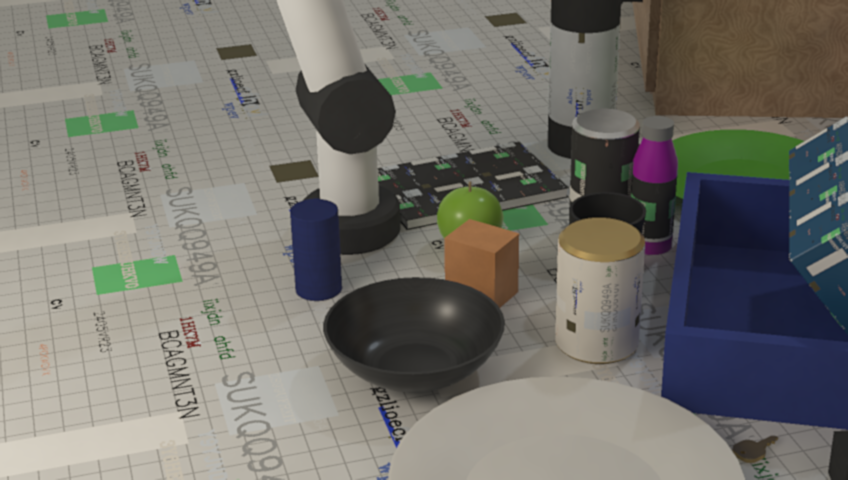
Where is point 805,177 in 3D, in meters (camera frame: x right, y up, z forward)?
(0.339, 0.056, 1.308)

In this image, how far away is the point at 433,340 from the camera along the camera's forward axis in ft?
4.32

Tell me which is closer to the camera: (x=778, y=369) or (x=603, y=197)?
(x=778, y=369)

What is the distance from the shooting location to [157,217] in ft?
5.06

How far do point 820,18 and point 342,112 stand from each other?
613 millimetres

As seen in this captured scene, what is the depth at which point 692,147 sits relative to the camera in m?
1.64

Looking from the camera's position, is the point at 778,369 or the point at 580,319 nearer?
the point at 778,369

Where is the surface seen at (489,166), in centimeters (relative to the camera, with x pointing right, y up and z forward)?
(7.2, 8.0, 160.9)

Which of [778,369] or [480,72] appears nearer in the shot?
[778,369]

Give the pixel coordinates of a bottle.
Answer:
(656, 182)

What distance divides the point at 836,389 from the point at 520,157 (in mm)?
542

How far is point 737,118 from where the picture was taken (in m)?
1.74

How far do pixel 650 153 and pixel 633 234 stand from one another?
0.17 meters

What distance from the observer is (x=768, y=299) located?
1371 mm

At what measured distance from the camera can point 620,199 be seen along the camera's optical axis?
4.508 ft

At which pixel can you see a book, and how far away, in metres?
(477,166), 1.609 metres

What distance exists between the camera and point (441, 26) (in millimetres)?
2021

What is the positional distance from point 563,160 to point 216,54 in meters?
0.55

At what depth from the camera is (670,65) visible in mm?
1717
